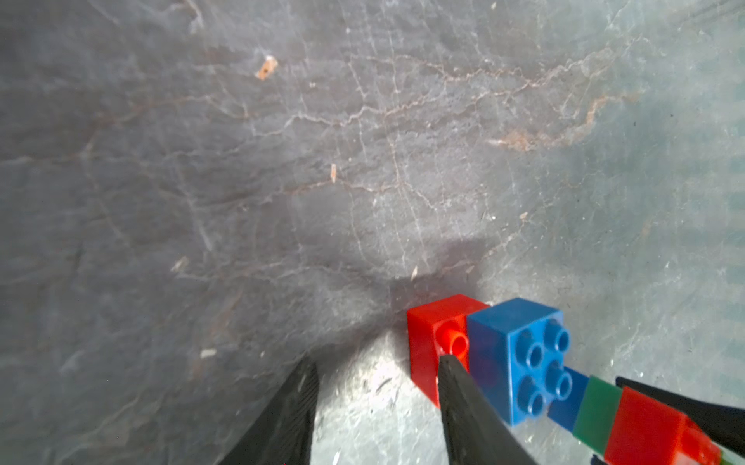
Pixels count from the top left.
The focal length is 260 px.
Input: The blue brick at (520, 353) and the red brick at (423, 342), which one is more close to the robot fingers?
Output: red brick
